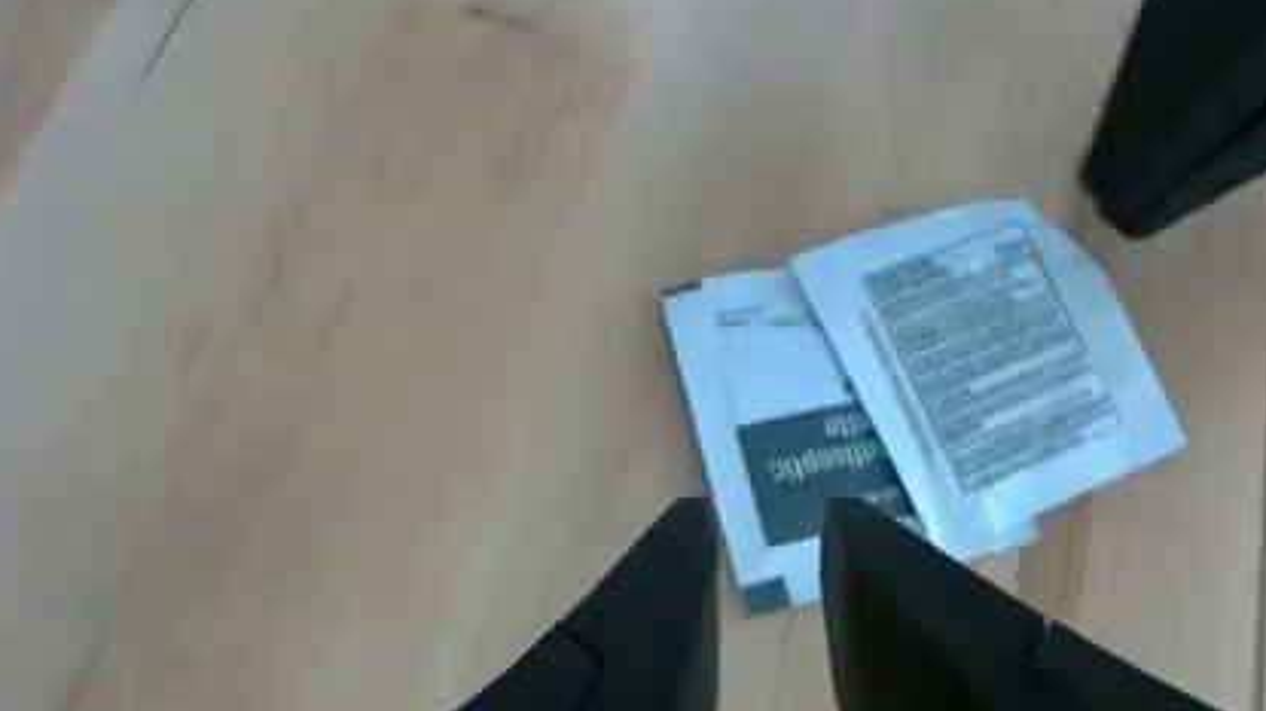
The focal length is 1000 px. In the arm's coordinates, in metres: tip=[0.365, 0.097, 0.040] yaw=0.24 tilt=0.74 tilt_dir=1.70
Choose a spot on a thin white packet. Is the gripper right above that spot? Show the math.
Thin white packet: pixel (794, 450)
Where the gripper would land: (735, 621)
Gap right in the image ≈ 0.011 m
Gap up in the image ≈ 0.027 m
Image right, in the arm's axes = (cos(yaw), sin(yaw)) = (cos(0.24), sin(0.24)) = (0.971, 0.238)
Image up, in the arm's axes = (-sin(yaw), cos(yaw)) = (-0.238, 0.971)
Move = gap right × image right + gap up × image up = 0.011 × (0.971, 0.238) + 0.027 × (-0.238, 0.971) = (0.004, 0.029) m
Target = tip + move = (0.365, 0.097) + (0.004, 0.029) = (0.369, 0.126) m
Length of the move = √(0.004² + 0.029²) = 0.029 m
Lined up (within 0.02 m)? 0.029 ≥ 0.02, so no
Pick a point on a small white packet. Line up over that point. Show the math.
Small white packet: pixel (968, 309)
Where the gripper would land: (735, 621)
Gap right in the image ≈ 0.043 m
Gap up in the image ≈ 0.055 m
Image right, in the arm's axes = (cos(yaw), sin(yaw)) = (cos(0.24), sin(0.24)) = (0.971, 0.238)
Image up, in the arm's axes = (-sin(yaw), cos(yaw)) = (-0.238, 0.971)
Move = gap right × image right + gap up × image up = 0.043 × (0.971, 0.238) + 0.055 × (-0.238, 0.971) = (0.029, 0.064) m
Target = tip + move = (0.365, 0.097) + (0.029, 0.064) = (0.394, 0.161) m
Length of the move = √(0.029² + 0.064²) = 0.070 m
Lined up to begin with (within 0.02 m)? 0.070 ≥ 0.02, so no
